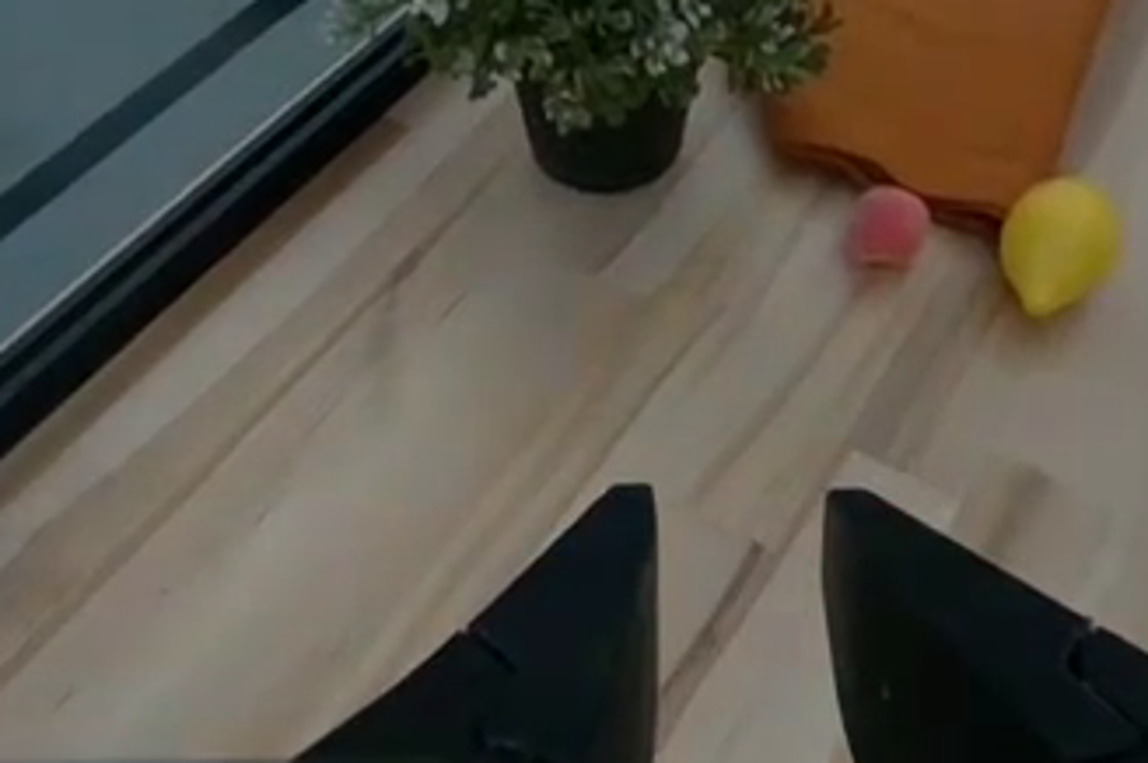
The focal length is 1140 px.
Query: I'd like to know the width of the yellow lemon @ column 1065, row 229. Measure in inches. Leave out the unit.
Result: 1.8
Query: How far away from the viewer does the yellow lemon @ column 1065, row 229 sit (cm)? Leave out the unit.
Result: 41.6
